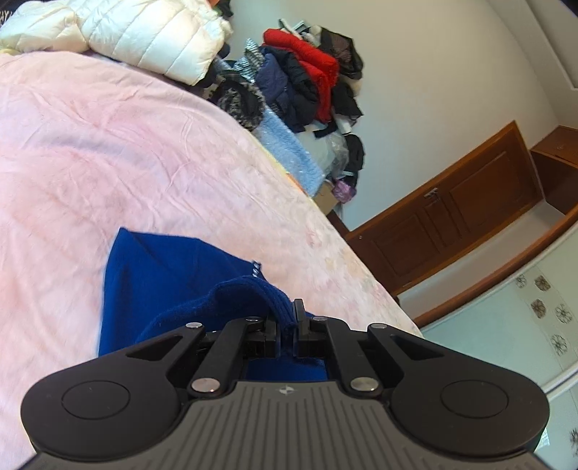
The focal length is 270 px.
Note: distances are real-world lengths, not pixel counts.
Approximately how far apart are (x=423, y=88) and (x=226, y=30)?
198.2 cm

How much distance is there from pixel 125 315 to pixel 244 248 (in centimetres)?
19.1

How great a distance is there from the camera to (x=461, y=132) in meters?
1.84

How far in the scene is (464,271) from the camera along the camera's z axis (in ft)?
7.27

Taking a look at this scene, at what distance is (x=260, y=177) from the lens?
494mm

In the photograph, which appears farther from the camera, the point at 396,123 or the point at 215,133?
the point at 396,123

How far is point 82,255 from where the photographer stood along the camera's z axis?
0.18 meters

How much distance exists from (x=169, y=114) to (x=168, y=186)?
0.484 feet

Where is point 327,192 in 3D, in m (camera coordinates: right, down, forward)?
(0.319, -0.366, 2.005)

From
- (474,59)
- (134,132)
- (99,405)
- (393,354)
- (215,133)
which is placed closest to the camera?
(99,405)

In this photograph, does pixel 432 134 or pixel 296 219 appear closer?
pixel 296 219

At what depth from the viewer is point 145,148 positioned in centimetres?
28.5

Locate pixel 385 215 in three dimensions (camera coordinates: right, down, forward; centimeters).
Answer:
(90.6, -23.2, 234.2)

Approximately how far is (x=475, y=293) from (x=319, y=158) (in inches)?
52.08

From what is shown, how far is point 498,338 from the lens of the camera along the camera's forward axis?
1.07m

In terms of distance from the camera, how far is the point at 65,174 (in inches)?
7.34

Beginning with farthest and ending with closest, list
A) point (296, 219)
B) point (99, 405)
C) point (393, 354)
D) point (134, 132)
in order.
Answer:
point (296, 219), point (134, 132), point (393, 354), point (99, 405)

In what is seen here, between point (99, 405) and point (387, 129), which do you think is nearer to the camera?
point (99, 405)

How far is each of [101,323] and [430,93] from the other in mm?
2447

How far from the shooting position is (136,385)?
0.176ft

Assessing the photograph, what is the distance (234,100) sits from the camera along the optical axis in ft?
1.78

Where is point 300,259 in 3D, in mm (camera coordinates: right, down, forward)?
(25, 31, 450)

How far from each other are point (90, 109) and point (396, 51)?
7.505ft
